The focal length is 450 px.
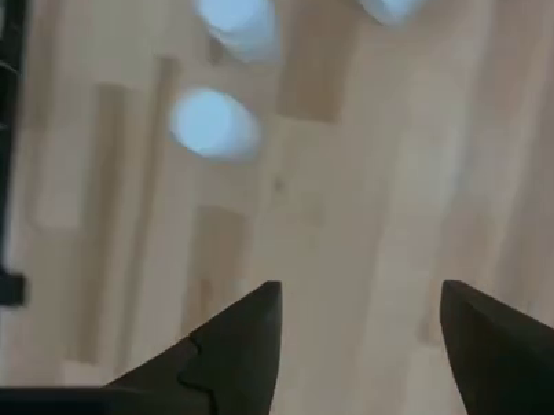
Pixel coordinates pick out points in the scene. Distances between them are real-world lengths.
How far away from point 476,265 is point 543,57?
0.501 ft

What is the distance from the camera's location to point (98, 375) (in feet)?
1.165

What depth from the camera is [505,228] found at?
0.305 m

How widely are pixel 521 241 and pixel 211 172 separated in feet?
0.754

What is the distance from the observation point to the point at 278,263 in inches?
12.98

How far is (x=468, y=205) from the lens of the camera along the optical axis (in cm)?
30.8

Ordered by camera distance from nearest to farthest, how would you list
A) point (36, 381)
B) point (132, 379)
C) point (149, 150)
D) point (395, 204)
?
point (132, 379)
point (395, 204)
point (149, 150)
point (36, 381)

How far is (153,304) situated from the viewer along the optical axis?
0.345 m

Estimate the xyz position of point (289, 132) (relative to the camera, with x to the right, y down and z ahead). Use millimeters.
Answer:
(10, -53, 322)

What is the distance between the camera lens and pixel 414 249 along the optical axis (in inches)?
12.41

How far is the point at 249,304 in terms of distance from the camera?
0.091m

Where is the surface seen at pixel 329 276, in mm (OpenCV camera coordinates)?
(39, 51, 325)

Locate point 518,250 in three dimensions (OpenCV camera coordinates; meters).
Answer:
(0.174, 0.031, 0.305)

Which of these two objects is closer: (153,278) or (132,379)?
(132,379)

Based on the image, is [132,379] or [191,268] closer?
[132,379]

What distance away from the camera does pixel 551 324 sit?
30.5 cm

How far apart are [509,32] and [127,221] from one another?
11.97 inches

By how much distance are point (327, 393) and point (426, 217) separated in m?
0.152

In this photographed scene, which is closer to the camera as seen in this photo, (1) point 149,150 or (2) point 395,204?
(2) point 395,204

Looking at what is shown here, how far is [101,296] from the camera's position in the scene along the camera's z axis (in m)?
0.350

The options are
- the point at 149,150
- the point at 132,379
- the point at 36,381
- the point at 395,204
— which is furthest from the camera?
the point at 36,381

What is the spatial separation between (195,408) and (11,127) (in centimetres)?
35.4

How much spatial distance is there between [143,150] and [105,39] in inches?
3.26
